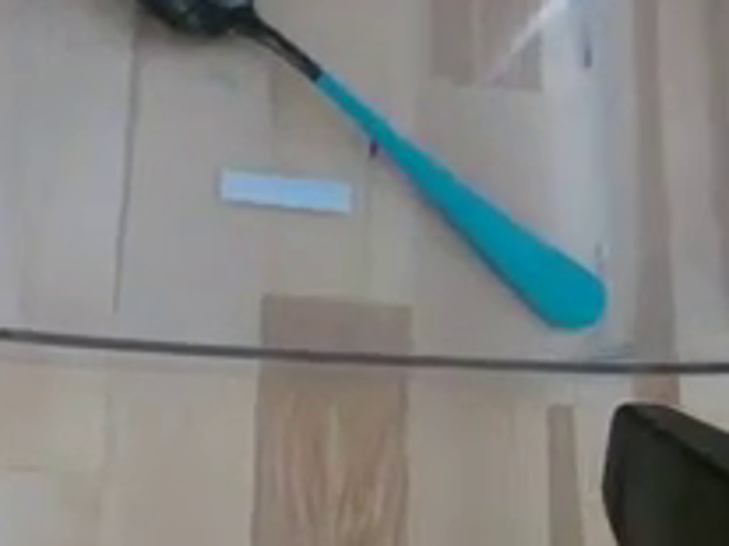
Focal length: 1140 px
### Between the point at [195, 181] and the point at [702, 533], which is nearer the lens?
The point at [702, 533].

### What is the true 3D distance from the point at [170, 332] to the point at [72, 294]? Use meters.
0.031 m.

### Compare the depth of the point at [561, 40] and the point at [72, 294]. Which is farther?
The point at [561, 40].

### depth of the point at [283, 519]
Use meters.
0.328 m.

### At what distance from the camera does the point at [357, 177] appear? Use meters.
0.358 m.

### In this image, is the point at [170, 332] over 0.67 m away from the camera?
No.

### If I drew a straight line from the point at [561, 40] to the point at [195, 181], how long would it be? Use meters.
0.134 m.

